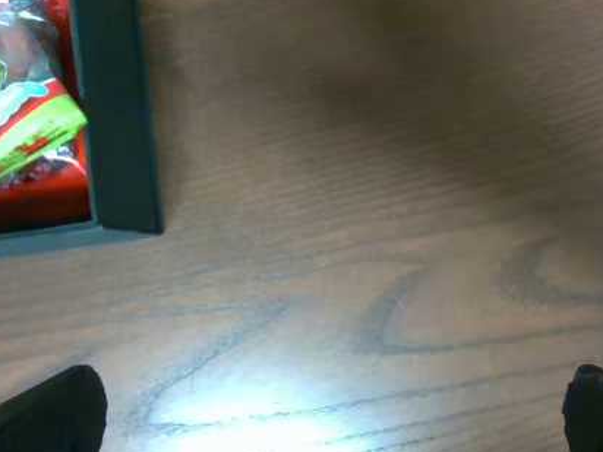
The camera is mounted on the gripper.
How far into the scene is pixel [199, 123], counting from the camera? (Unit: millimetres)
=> 284
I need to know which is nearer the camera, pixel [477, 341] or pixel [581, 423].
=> pixel [581, 423]
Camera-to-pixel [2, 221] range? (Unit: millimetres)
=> 274
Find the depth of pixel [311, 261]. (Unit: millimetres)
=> 276
